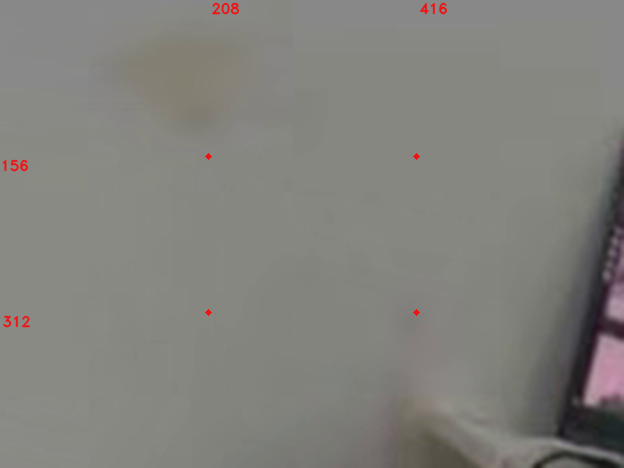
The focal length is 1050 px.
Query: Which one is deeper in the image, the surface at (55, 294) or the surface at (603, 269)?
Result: the surface at (603, 269)
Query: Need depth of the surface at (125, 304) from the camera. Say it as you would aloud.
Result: seventy-three centimetres
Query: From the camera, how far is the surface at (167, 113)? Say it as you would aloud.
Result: seventy-three centimetres
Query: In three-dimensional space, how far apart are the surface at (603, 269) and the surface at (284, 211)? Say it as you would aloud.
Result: twenty-seven centimetres
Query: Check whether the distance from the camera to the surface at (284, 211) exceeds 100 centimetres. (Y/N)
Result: N
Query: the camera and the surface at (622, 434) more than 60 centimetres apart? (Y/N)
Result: Y
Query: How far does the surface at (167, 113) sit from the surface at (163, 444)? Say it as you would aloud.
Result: twenty-three centimetres
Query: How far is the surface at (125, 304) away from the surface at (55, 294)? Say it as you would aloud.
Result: five centimetres
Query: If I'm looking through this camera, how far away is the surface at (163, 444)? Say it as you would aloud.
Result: seventy-four centimetres
